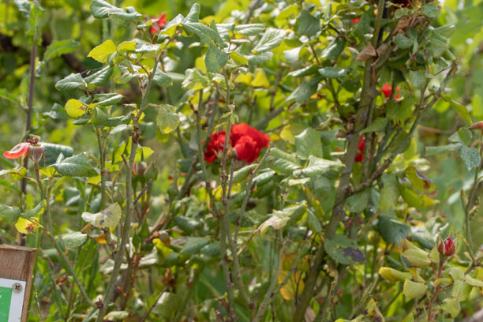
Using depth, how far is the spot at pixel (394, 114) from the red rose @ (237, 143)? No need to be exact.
0.2 m

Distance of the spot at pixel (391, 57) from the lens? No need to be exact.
1.2 m

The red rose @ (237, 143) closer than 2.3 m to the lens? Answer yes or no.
yes

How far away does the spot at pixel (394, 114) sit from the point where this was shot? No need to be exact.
1.3 m

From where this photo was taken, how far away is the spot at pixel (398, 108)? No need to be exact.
1.3 m

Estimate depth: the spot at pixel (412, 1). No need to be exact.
1.2 m

